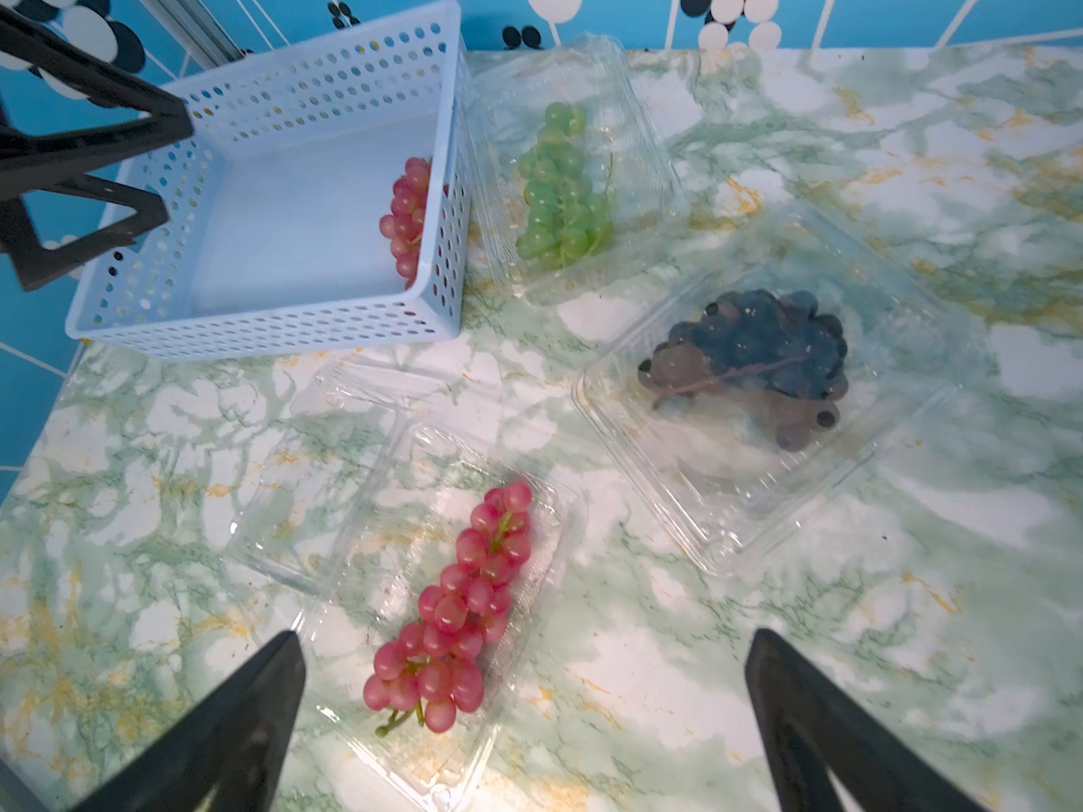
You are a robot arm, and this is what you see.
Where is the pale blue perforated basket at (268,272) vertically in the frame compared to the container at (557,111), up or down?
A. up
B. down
B. down

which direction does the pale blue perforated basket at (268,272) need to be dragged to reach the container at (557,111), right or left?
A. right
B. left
A. right

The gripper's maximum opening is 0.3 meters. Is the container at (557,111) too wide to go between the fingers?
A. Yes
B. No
B. No

